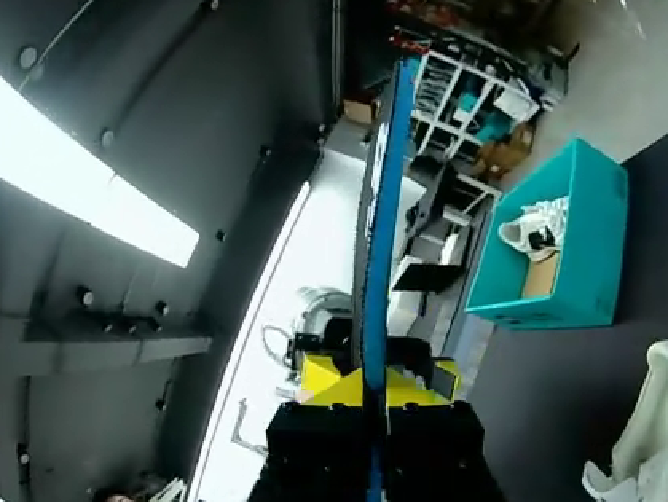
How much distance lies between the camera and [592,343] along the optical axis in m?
0.417

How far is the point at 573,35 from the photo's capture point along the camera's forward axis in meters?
2.354

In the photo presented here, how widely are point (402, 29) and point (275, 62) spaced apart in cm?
192.6

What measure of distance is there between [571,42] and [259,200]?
477.9cm

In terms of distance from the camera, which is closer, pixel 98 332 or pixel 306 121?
pixel 98 332

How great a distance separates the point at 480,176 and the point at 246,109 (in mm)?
3136

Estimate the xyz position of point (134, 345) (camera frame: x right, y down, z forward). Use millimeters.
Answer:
(-2000, 915, 2809)

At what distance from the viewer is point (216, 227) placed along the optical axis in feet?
15.080

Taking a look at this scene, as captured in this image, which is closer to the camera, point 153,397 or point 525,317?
point 525,317

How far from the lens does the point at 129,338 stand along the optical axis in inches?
109.26

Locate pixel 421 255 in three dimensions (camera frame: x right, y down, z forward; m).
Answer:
(1.225, 0.068, 4.584)

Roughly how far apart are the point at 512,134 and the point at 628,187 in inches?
133.28

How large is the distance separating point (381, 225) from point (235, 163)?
15.241ft

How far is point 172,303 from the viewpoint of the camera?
13.500 ft

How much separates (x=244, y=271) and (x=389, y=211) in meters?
5.046

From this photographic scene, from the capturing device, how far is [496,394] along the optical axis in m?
0.676

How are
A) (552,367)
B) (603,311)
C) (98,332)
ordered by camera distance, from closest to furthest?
1. (603,311)
2. (552,367)
3. (98,332)

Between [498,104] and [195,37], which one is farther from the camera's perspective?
[498,104]

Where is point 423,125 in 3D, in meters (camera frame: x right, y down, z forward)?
(1.206, -1.757, 4.303)

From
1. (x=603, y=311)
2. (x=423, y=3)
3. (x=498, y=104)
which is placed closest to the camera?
(x=603, y=311)

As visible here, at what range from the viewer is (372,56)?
3085mm

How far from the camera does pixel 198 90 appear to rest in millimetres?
2902

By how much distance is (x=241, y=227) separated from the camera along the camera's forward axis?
506.7 centimetres
